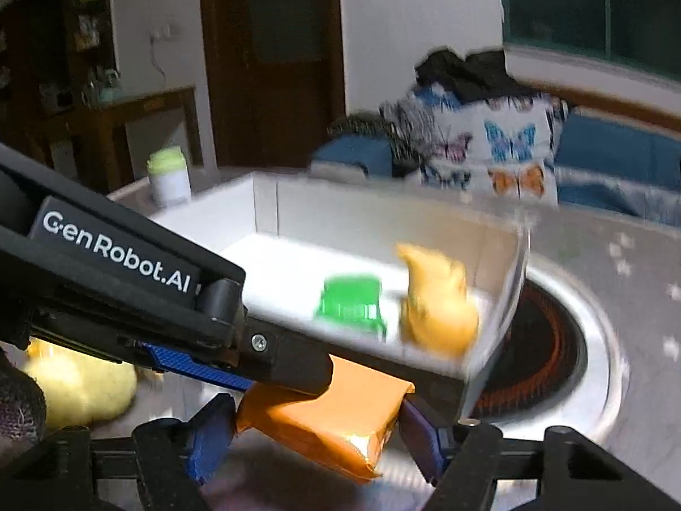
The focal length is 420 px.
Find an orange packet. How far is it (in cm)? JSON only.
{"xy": [343, 428], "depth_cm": 12.6}
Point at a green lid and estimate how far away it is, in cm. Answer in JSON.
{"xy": [170, 160], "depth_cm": 57.5}
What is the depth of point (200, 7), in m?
1.919
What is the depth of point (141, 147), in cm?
262.1
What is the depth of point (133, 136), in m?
2.591
